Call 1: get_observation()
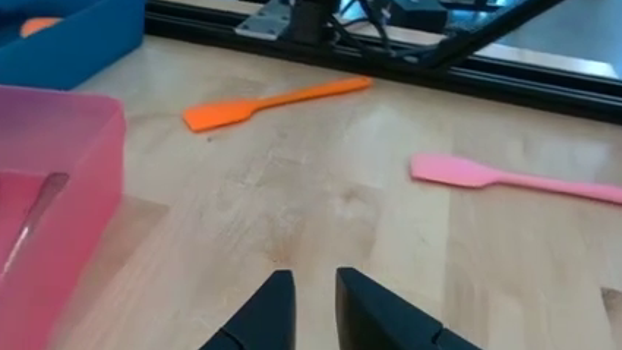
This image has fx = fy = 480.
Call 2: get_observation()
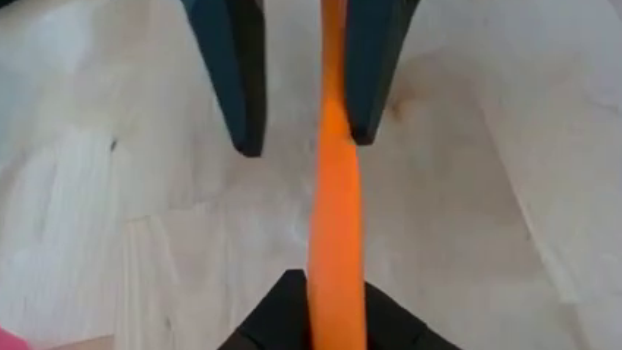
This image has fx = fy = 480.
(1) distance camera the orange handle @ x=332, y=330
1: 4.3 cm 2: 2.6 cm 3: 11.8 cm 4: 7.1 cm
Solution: 4
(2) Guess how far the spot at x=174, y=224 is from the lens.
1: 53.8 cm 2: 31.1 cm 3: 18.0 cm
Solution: 3
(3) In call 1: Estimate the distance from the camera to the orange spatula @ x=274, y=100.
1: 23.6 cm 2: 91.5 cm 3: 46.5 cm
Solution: 3
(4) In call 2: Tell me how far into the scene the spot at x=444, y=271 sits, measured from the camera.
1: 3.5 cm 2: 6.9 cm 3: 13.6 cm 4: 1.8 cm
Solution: 3
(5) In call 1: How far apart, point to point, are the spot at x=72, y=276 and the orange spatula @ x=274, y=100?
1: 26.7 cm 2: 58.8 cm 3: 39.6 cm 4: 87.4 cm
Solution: 1
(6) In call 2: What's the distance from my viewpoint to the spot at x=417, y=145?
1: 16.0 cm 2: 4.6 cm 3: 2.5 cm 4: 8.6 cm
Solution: 1
